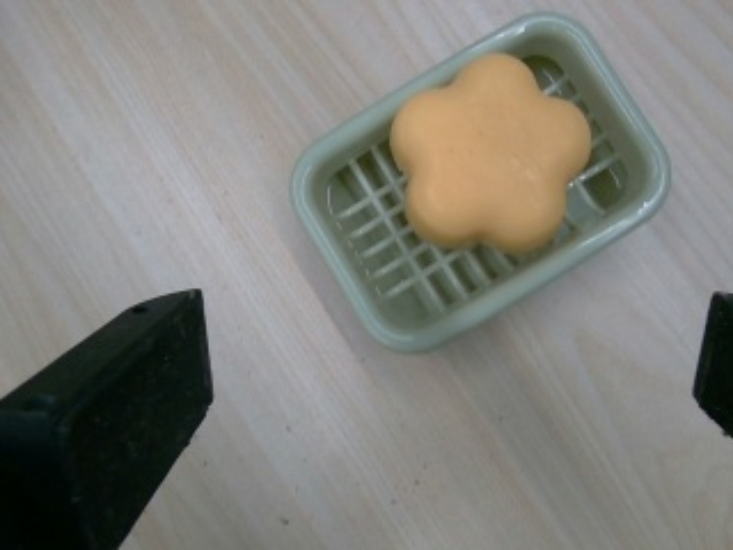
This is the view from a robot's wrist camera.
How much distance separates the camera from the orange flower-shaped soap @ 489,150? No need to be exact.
15 cm
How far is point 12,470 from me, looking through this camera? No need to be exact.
6 cm
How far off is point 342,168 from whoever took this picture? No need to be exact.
18 cm
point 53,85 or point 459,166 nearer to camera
point 459,166
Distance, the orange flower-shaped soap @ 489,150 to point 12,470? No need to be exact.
14 cm
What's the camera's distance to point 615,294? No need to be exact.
19 cm
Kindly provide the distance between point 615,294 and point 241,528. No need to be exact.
18 cm
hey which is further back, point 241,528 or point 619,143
point 241,528
